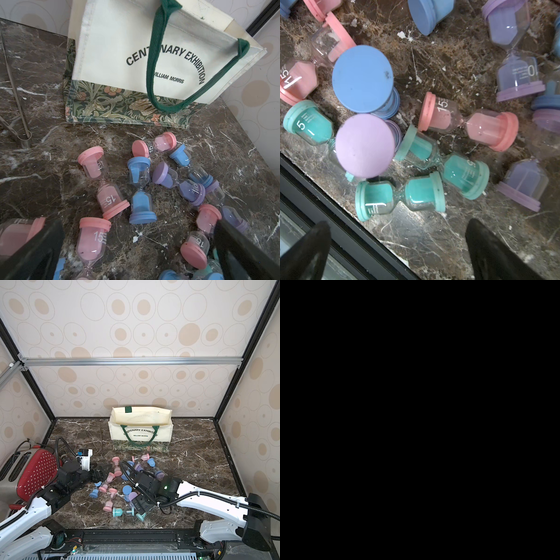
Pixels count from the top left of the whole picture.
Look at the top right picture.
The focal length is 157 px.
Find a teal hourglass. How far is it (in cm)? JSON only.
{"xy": [400, 196], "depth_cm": 18.8}
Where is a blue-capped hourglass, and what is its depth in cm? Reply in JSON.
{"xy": [363, 78], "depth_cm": 10.8}
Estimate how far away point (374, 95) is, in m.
0.109
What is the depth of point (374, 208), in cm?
17.6
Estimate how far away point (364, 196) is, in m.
0.176
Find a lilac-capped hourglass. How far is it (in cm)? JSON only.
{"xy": [365, 145], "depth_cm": 10.9}
